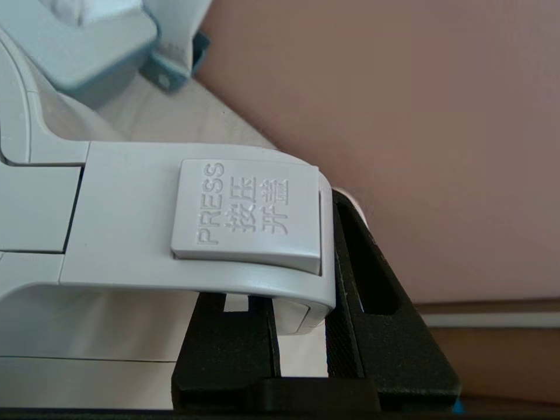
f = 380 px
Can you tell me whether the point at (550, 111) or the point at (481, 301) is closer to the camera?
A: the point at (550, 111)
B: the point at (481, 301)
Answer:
A
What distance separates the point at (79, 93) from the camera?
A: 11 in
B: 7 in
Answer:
A
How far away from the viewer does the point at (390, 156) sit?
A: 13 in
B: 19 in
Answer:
B
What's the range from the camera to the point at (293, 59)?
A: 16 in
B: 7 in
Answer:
A
